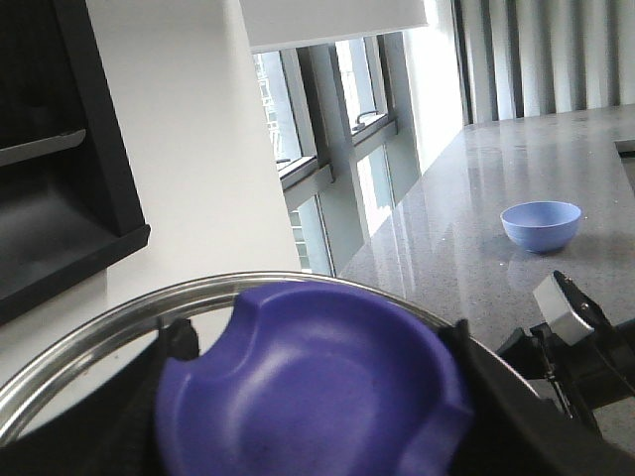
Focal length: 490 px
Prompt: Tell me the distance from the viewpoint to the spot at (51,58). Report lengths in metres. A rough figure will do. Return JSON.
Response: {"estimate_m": 0.42}

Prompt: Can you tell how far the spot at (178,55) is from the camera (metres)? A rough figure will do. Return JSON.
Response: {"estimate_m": 0.64}

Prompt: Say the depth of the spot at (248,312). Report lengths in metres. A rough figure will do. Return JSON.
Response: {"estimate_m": 0.10}

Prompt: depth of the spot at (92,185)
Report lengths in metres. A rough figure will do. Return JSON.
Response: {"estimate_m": 0.46}

